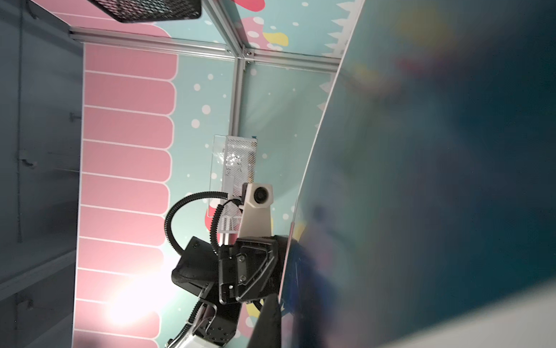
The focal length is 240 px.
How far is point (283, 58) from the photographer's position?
0.756 meters

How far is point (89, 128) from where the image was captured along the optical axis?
842 millimetres

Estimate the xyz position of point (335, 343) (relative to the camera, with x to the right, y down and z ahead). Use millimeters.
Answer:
(18, 49, 74)

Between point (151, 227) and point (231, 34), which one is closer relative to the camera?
point (231, 34)

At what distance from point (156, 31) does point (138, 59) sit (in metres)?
0.127

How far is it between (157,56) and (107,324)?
2.901 feet

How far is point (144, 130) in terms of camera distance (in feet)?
2.721

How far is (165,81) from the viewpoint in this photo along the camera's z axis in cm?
81.1

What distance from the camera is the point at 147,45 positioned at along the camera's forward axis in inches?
30.87

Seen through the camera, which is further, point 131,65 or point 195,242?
point 131,65

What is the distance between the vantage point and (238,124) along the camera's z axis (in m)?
0.803

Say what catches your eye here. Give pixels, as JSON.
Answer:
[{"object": "screen", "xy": [474, 153]}]

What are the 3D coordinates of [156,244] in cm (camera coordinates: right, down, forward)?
(-41.6, 22.8, 85.6)

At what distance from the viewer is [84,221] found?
2.854ft

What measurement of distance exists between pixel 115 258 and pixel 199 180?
395 millimetres

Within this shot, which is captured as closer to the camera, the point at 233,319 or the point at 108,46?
the point at 233,319

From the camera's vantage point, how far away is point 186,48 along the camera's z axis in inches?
30.52

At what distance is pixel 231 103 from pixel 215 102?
60 mm
